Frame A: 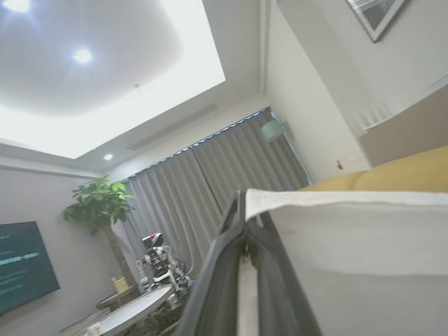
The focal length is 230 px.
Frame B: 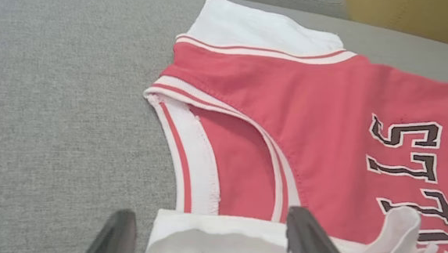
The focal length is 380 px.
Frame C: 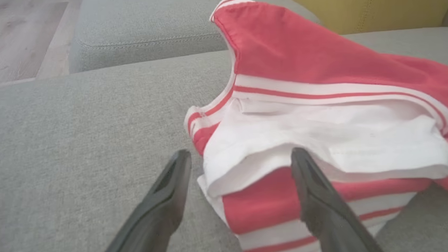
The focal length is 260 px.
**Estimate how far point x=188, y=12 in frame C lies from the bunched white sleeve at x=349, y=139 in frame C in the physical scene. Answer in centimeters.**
44

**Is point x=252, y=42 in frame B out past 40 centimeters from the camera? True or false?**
False

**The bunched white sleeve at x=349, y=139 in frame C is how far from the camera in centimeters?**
14

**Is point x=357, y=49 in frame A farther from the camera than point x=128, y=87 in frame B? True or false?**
True

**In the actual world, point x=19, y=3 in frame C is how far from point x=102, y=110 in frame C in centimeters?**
214

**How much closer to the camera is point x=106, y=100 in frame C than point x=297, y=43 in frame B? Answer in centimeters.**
10

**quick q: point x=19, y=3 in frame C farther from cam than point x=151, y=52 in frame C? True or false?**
True

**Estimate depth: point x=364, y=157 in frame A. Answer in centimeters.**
155

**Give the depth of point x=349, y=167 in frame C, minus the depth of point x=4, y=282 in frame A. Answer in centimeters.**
-158

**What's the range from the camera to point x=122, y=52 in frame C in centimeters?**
45

